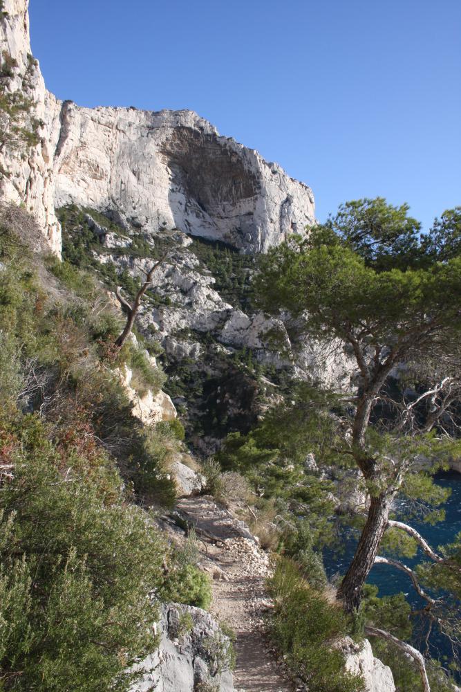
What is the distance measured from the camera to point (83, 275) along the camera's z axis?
993 cm

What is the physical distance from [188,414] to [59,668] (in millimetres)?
28973

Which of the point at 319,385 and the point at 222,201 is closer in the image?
the point at 319,385

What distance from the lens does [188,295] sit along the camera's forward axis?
126ft

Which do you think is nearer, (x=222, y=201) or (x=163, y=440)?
(x=163, y=440)

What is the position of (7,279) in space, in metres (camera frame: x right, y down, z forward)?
(-3.38, -1.01, 5.79)

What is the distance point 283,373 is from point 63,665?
32.0 meters

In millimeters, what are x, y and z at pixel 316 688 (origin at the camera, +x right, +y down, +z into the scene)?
(741, 2962, 3309)

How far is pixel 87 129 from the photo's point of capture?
1711 inches

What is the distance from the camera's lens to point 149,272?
26.3 feet

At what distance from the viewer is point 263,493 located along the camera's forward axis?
9680mm

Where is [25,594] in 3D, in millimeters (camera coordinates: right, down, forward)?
(-1041, 1256, 1939)

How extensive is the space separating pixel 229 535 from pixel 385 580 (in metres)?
11.0

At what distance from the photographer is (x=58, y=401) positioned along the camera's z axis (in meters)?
4.70

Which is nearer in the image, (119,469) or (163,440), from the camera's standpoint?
(119,469)

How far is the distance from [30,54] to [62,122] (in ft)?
73.8

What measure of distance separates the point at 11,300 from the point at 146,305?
29816mm

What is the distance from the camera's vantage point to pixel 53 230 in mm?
21219

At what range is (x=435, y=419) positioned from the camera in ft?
17.7

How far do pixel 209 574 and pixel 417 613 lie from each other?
3.03m

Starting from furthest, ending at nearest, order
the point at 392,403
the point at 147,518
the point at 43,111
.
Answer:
the point at 43,111 → the point at 392,403 → the point at 147,518

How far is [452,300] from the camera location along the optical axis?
4.77 meters

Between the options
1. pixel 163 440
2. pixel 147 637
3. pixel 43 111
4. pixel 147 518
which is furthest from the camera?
pixel 43 111
